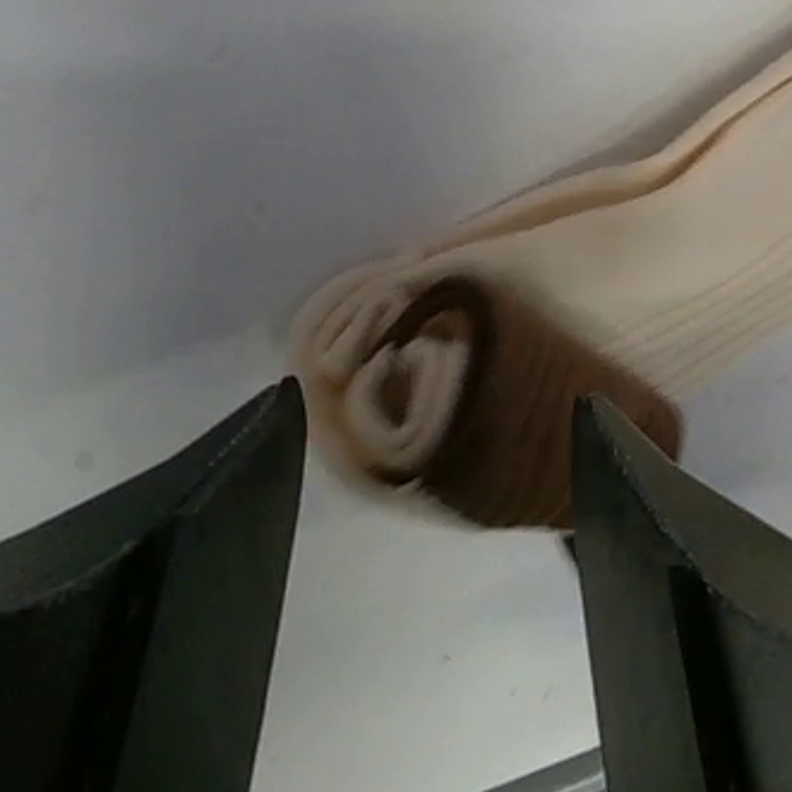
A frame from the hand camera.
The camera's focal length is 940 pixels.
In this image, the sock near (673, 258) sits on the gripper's right.
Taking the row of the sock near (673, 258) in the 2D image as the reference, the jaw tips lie below it.
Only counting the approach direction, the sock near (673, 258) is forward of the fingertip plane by 6 cm.
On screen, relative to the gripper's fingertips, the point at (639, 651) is lower.
